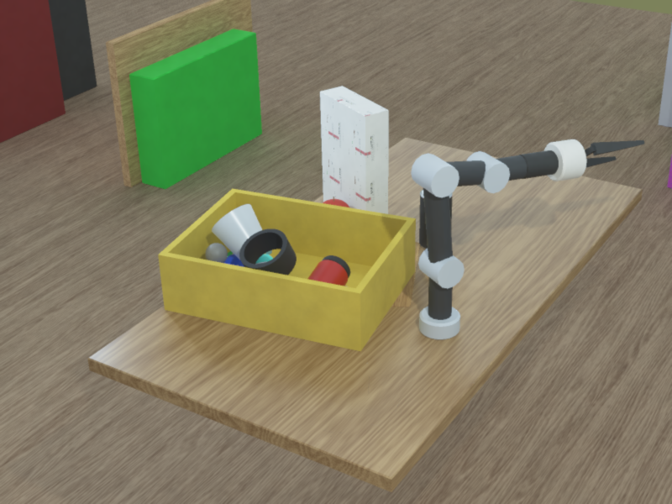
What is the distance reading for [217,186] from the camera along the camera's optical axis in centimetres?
425.5

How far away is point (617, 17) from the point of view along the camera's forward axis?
241.53 inches

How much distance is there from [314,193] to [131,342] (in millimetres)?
2298

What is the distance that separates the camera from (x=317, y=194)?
13.695 feet

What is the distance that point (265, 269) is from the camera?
1.911m

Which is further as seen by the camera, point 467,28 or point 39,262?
point 467,28

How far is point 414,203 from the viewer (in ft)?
7.887

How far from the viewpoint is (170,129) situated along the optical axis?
4.172m

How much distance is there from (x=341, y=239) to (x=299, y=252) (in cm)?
10.6

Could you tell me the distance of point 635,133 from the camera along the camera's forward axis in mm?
4641

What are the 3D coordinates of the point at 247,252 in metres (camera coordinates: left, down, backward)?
(0.163, 0.001, -1.962)

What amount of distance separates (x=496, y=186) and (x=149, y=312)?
71.76 inches

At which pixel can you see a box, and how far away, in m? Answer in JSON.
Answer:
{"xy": [354, 149], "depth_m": 2.209}

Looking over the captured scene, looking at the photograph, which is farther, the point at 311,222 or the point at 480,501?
the point at 480,501

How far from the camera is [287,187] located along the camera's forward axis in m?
4.234

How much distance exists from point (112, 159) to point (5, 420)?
1781mm

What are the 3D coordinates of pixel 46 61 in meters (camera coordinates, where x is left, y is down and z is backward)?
(1.304, -0.857, -4.807)

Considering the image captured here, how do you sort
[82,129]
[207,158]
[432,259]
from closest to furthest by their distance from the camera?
[432,259], [207,158], [82,129]
